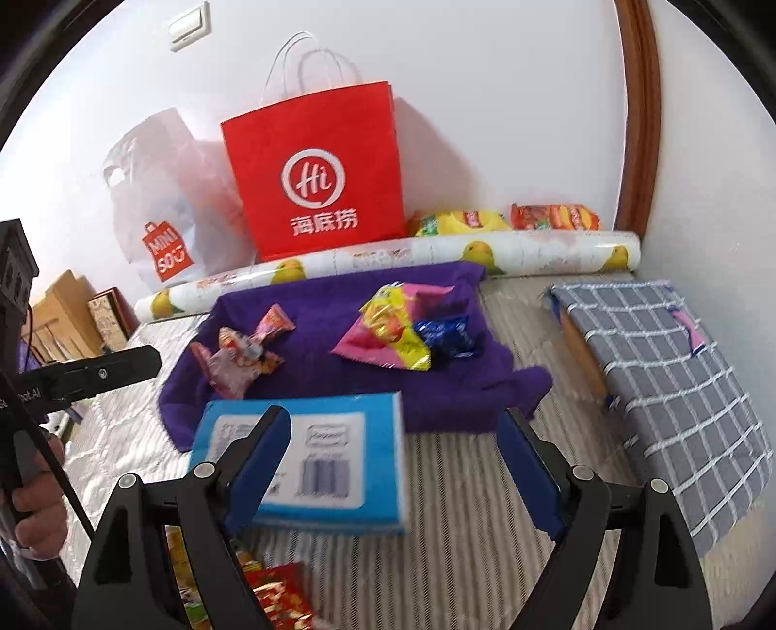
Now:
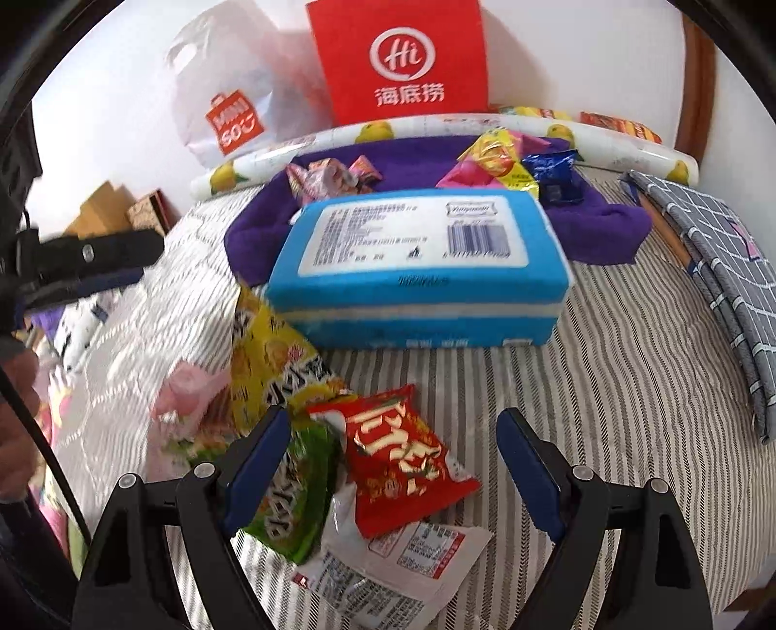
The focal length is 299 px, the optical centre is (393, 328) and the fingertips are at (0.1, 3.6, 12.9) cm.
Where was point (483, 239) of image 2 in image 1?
[328, 477]
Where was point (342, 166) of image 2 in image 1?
[243, 344]
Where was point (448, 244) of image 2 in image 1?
[300, 483]
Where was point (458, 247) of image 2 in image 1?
[307, 487]
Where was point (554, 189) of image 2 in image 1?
[450, 349]
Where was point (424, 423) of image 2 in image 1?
[296, 598]
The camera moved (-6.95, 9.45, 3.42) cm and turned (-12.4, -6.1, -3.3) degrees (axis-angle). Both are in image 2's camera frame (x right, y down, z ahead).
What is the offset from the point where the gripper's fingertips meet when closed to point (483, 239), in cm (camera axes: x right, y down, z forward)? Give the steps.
In image 1: (328, 477)
Lens distortion: too large to triangulate
Estimated depth: about 14.2 cm
Right of the camera: about 4.6 cm
Down from the camera: about -4.5 cm
Offset = (right, down, depth) - fingertips = (4.6, -4.5, 14.2) - (0.1, 3.6, 12.9) = (4.5, -8.1, 1.3) cm
Between the fingers? no
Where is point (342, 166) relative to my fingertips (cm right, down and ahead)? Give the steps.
In image 1: (243, 344)
Lens distortion: too large to triangulate
Estimated depth: about 23.7 cm
Right of the camera: about -4.6 cm
Down from the camera: about -14.5 cm
Offset = (right, down, depth) - fingertips = (-4.6, -14.5, 23.7) - (0.1, 3.6, 12.9) = (-4.7, -18.1, 10.8) cm
Between the fingers? no
